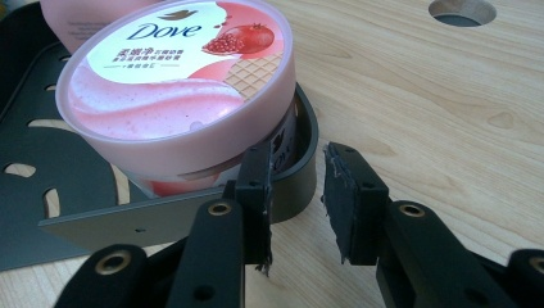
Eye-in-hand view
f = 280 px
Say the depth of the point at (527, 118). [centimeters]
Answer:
~16.2cm.
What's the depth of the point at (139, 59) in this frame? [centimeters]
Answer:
~11.4cm.
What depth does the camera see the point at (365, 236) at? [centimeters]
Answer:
~7.6cm.
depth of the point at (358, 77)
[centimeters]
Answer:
~19.8cm.
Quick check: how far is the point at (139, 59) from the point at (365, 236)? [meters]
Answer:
~0.108m.
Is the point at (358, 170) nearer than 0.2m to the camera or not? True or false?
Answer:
True.
